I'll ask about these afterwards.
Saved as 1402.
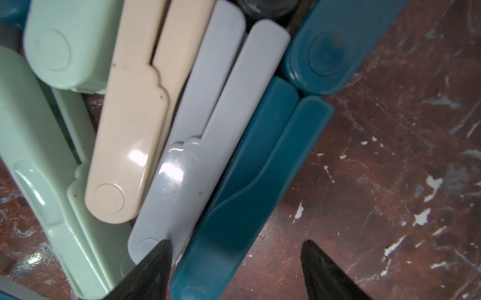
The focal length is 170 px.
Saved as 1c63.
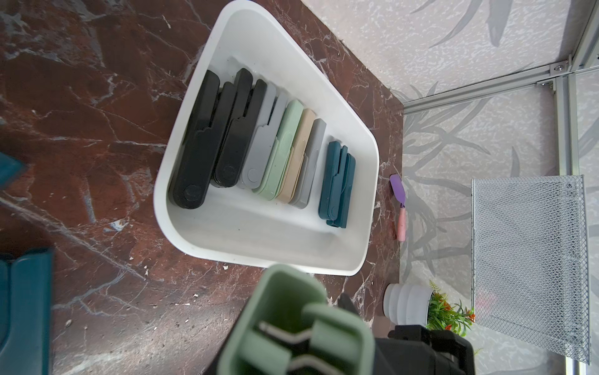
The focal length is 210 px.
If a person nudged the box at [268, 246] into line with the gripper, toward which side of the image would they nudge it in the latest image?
right
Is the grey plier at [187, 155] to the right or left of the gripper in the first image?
left
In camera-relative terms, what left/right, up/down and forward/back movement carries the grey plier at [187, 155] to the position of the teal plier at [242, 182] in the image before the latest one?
right 2.8 cm, then down 1.3 cm, then forward 0.1 cm
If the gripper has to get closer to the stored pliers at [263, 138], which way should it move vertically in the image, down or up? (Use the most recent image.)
up
